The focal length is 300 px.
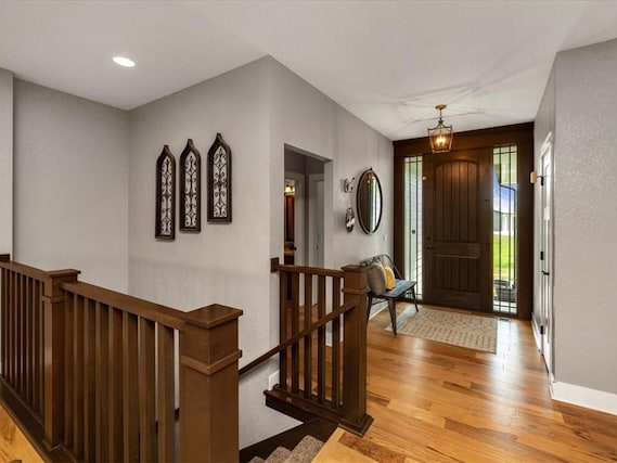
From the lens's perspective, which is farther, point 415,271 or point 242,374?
point 415,271

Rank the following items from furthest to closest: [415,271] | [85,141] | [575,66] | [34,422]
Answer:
[415,271] > [85,141] > [575,66] > [34,422]

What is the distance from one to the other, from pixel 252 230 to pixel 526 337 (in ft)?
11.2

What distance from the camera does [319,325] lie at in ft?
6.58

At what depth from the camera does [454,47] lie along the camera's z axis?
231cm

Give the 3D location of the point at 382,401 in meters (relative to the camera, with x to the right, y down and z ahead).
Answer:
(0.56, 1.29, 2.30)

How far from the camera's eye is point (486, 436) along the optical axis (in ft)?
6.29

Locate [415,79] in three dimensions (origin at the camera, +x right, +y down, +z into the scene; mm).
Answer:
(1009, -1425, 2846)

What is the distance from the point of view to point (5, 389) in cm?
224

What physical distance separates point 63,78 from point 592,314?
15.8 ft

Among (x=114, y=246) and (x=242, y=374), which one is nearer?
(x=242, y=374)

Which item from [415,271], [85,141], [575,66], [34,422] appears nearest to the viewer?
[34,422]

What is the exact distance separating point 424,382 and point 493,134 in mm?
3598

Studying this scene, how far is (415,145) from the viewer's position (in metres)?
4.91

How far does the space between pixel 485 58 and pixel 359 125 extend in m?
1.67

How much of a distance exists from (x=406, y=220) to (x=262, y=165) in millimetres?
3342

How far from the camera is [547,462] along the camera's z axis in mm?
1711

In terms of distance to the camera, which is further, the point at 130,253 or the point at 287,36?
the point at 130,253

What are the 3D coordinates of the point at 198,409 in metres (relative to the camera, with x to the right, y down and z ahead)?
(-0.33, 0.54, 0.93)

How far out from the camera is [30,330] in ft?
6.29

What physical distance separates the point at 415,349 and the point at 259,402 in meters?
1.70

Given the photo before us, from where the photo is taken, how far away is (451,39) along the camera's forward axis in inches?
87.1

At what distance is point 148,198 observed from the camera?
3.47m
